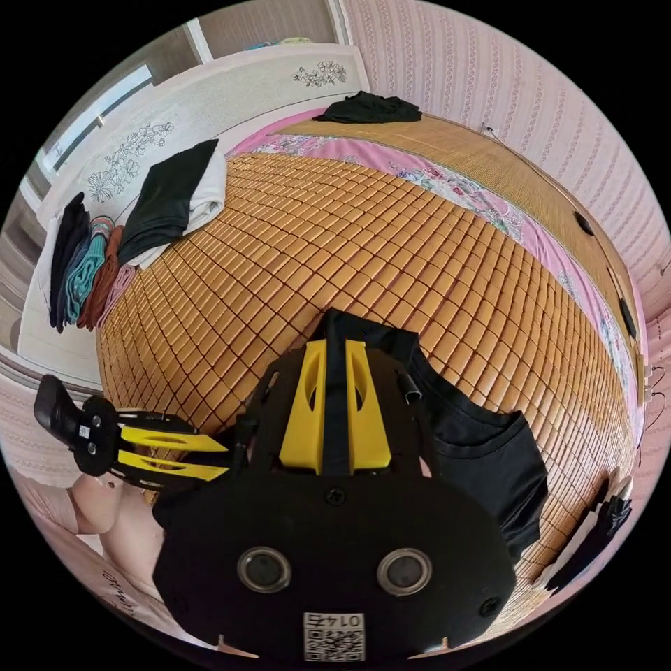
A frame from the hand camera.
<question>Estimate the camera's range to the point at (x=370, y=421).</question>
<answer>about 7.0 centimetres</answer>
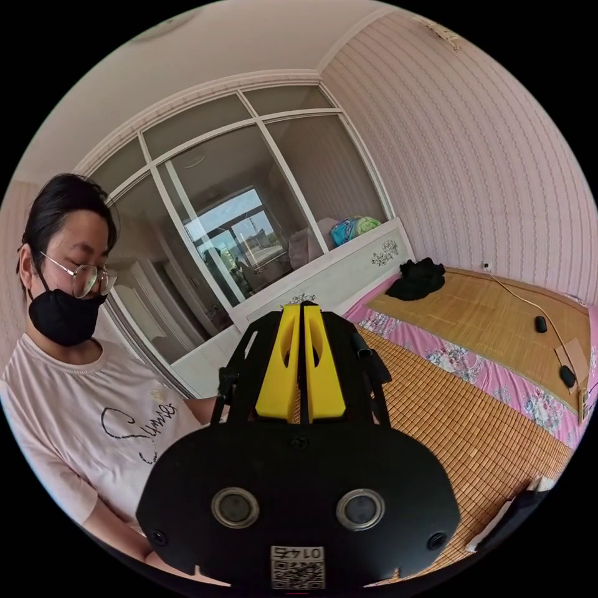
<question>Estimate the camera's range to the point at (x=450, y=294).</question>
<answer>about 96.6 centimetres</answer>
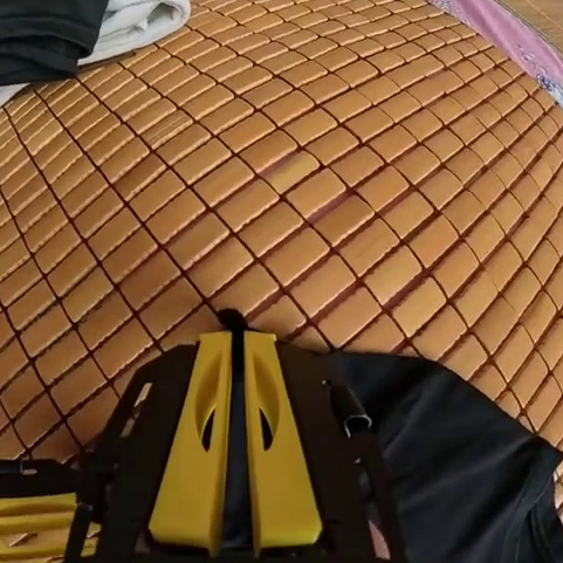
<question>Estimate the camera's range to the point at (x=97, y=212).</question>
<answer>about 19.4 centimetres</answer>
